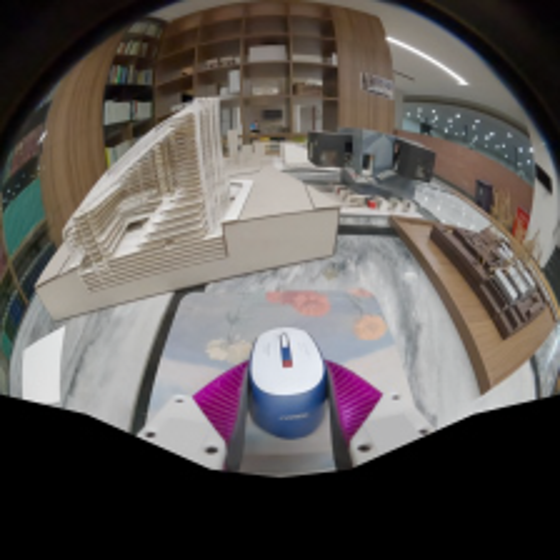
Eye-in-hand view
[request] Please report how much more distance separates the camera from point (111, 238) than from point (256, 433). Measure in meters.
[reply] 0.079
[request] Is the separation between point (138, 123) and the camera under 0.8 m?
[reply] nope
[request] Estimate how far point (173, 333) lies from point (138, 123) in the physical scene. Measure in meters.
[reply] 2.548
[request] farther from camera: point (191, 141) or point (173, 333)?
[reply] point (173, 333)
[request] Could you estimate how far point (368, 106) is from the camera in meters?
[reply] 1.718
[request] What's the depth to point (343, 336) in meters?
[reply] 0.231
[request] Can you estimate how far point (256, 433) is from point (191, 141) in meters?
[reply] 0.295
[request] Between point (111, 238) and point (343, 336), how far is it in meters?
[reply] 0.324
